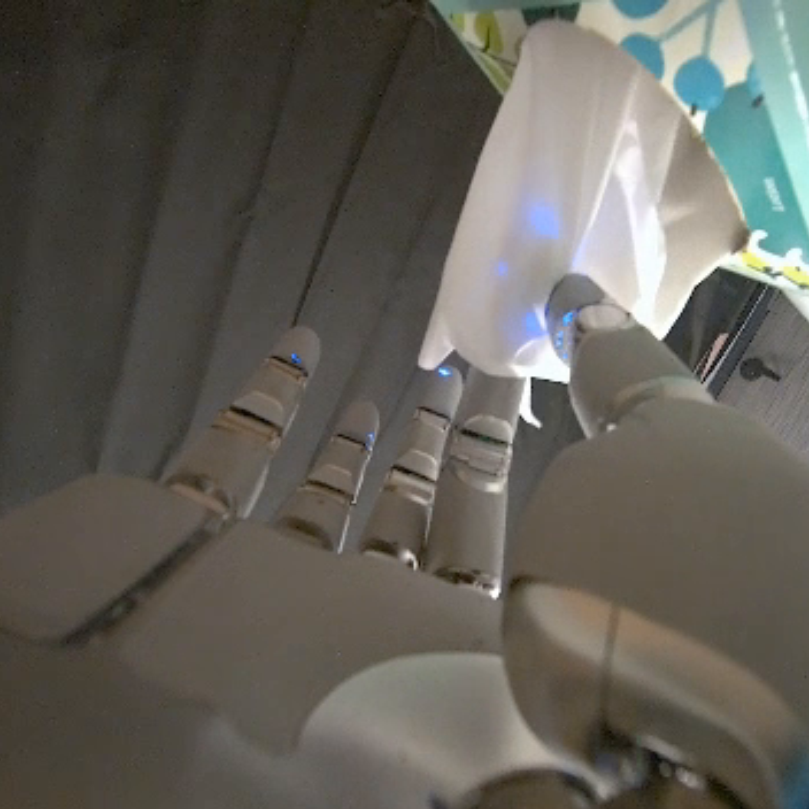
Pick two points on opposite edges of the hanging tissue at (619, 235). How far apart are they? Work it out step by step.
Actual size ≈ 6.5 cm
Edge pixels: (472, 186), (714, 267)
Size in the image = √((714 - 472)² + (267 - 186)²) = 255 px
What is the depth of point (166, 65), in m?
0.500
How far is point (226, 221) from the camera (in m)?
0.578
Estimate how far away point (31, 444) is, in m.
0.589
